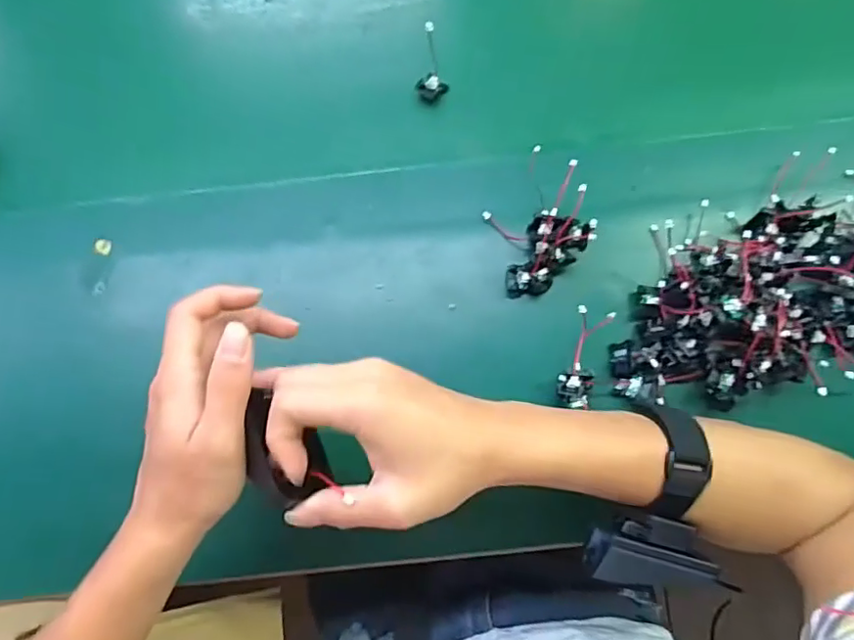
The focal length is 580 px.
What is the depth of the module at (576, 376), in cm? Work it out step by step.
Endpoints: (586, 307), (559, 403)
Real size ≈ 7.2 cm
Size in pixels = √((586 - 559)² + (403 - 307)²) = 100 px
Depth = focal length · real size / size in pixels = 580 · 7.2 / 100 = 41.8 cm
